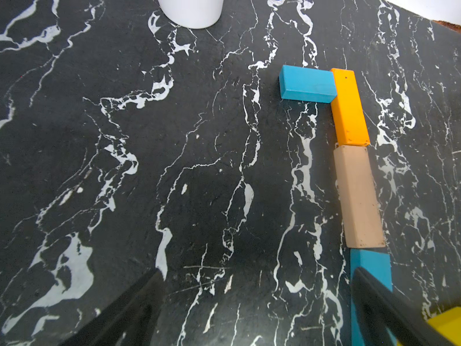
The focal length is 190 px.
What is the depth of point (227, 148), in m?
0.179
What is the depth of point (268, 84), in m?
0.211
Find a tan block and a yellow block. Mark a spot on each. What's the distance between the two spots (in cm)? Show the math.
Tan block: pixel (355, 178), depth ≈ 18.4 cm
Yellow block: pixel (351, 129), depth ≈ 20.0 cm
Difference across the image ≈ 4.7 cm
Depth difference = 20.0 − 18.4 = 1.6 cm
Total distance = √(difference across the image² + depth difference²) = √(4.7² + 1.6²) = 5.0 cm
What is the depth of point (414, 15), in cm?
31.4
